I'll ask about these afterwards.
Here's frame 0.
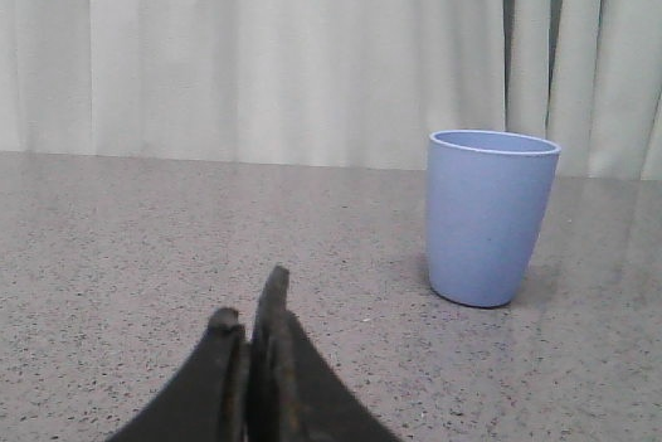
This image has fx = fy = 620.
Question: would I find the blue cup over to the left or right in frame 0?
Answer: Right.

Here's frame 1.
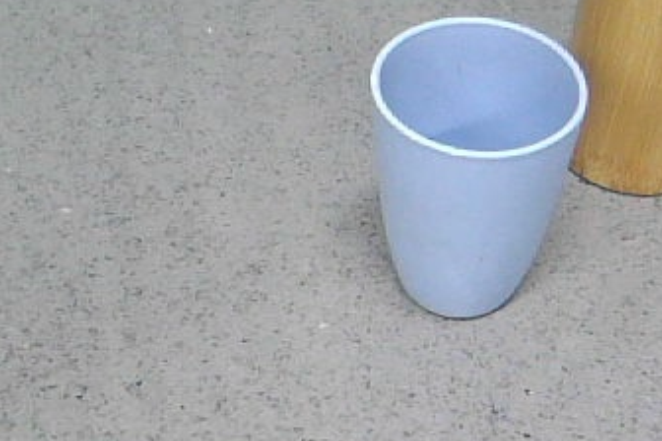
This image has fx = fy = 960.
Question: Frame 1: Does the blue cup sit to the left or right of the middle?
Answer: Right.

